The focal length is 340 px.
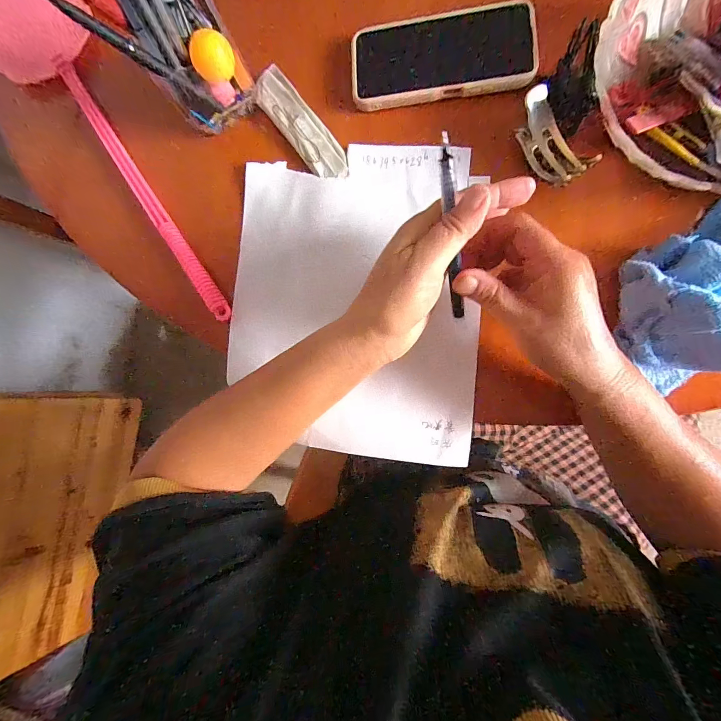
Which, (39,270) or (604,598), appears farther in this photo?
(39,270)

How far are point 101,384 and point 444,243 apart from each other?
127.0 centimetres

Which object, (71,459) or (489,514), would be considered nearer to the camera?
(489,514)

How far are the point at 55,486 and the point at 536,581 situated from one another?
1.190 m

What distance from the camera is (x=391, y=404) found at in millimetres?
329

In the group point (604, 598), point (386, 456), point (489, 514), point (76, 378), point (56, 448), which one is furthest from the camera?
point (76, 378)

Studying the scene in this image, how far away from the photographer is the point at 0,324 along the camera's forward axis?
2.863 feet

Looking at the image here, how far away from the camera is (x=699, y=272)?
0.264m

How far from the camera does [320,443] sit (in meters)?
0.339

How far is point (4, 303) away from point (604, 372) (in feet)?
4.103

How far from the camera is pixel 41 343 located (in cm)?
95.7

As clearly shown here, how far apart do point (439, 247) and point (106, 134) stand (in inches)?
16.25

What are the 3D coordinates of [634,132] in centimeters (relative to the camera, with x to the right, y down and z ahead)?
(23.4, -19.5, 29.1)

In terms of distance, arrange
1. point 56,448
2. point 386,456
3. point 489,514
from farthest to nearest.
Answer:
1. point 56,448
2. point 386,456
3. point 489,514

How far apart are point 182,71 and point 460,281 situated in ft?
1.036

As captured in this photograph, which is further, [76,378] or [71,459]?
[76,378]

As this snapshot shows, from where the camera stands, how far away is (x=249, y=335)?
13.41 inches

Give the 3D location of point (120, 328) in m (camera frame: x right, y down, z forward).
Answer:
(-0.794, -0.106, 1.128)

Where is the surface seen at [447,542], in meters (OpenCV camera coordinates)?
(0.064, 0.135, 0.252)

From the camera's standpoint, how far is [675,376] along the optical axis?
288 millimetres

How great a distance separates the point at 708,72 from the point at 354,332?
1.254ft

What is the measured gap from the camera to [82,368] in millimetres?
1050

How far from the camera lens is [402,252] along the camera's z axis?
206 mm
